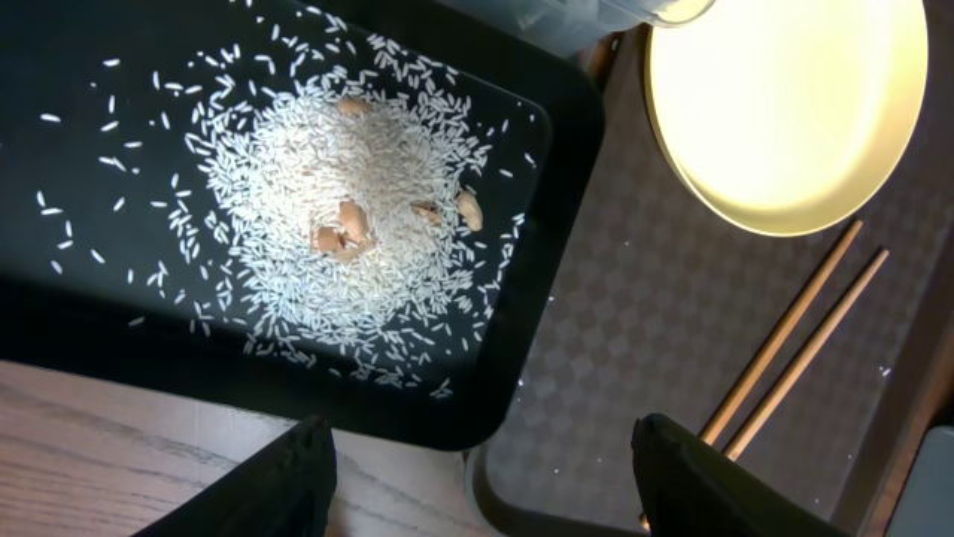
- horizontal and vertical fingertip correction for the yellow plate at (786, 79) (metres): right 0.182, then up 0.048
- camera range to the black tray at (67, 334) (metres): 0.207
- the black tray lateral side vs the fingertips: left
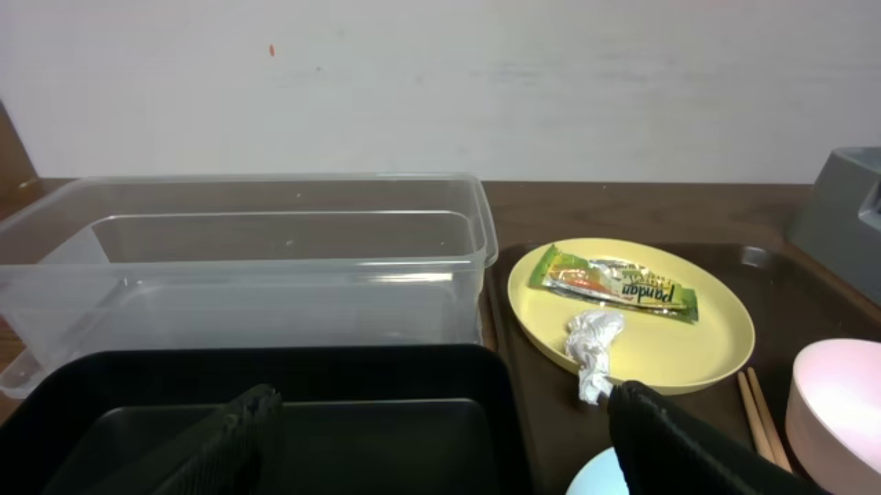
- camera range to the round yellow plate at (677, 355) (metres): 0.329
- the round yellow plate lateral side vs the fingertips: right
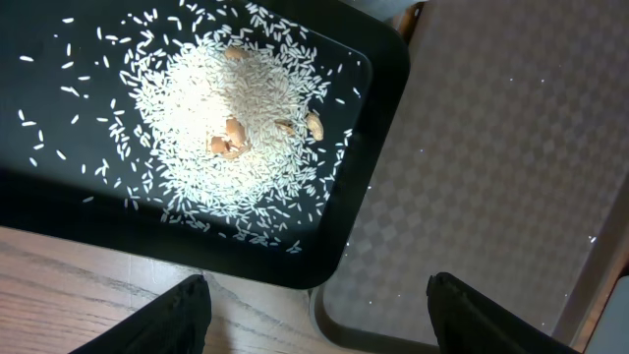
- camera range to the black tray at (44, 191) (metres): 0.211
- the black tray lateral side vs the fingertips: left
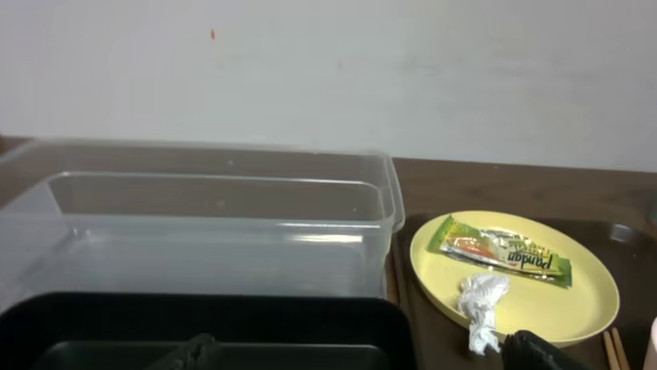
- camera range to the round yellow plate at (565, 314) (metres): 0.334
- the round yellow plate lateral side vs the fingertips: right
